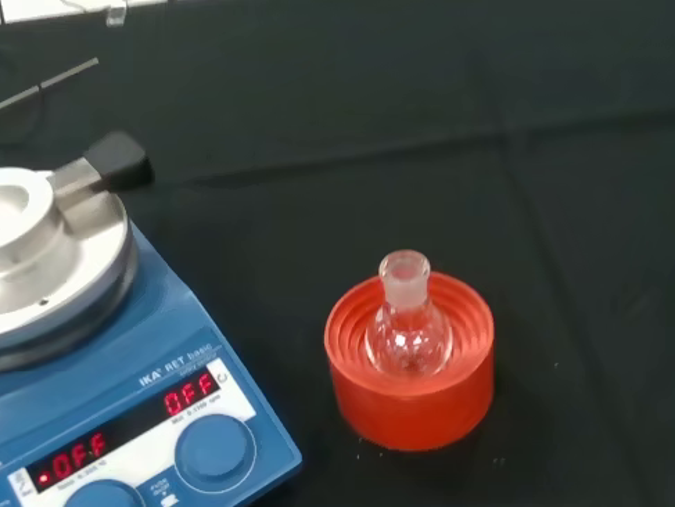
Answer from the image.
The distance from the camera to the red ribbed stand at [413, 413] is 17.5 in.
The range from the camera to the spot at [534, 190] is 24.4 in.
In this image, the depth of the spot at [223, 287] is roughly 22.9 in.
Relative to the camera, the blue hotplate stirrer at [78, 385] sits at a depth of 18.1 in.
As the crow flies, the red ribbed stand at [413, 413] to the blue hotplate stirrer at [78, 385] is 7.1 in.
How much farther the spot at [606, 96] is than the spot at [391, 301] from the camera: 9.8 in.
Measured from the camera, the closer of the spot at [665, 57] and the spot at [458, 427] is the spot at [458, 427].
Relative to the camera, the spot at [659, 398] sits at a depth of 18.6 in.
